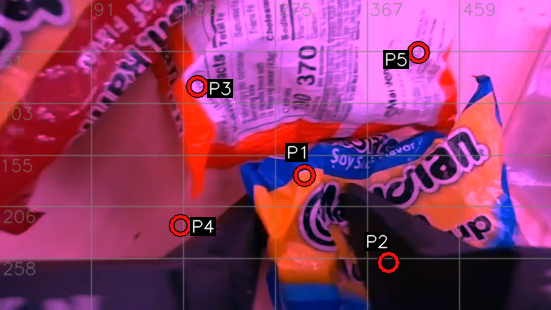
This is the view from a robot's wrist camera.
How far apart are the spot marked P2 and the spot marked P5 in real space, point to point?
The segment joining the spot marked P2 and the spot marked P5 has a length of 66 mm.
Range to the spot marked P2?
The camera sees the spot marked P2 at a depth of 71 mm.
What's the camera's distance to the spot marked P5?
The spot marked P5 appears at a camera distance of 91 mm.
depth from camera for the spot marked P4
Looking through the camera, the spot marked P4 is about 98 mm away.
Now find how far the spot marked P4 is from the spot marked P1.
Measured point to point, the spot marked P1 and the spot marked P4 are 48 mm apart.
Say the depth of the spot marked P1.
The range from the camera to the spot marked P1 is 87 mm.
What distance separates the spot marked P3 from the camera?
In this image, the depth of the spot marked P3 is roughly 80 mm.
